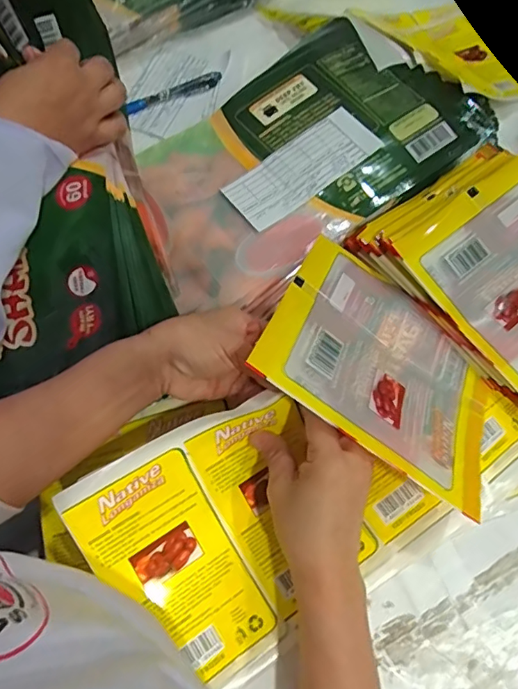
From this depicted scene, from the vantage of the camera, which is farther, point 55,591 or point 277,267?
point 277,267

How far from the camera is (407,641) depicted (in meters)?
0.338

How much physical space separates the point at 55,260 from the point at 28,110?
0.107 m

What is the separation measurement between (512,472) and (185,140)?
395mm

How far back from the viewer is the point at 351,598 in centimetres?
29.0

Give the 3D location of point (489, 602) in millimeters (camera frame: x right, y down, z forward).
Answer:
(159, 178, 347)

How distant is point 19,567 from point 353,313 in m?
0.273

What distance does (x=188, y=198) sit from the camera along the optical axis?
1.457ft

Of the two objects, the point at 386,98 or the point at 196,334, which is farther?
the point at 386,98

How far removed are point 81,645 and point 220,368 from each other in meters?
0.171

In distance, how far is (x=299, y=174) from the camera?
446mm

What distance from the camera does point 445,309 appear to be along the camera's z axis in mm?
398

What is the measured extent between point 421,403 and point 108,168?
0.981ft

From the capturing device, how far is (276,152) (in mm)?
456

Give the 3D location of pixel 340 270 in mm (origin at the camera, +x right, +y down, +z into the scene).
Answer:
(66, -60, 408)

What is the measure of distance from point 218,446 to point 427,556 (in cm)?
16.7

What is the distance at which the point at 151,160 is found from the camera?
1.514ft

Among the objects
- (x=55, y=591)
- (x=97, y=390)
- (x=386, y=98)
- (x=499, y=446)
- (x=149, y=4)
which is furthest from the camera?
(x=149, y=4)

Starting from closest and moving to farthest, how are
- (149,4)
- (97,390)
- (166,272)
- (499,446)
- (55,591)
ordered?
(55,591) → (97,390) → (499,446) → (166,272) → (149,4)

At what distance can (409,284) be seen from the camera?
0.407 metres

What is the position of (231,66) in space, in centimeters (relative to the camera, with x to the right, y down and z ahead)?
(-3.0, -30.2, 55.1)

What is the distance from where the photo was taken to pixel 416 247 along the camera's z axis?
406mm
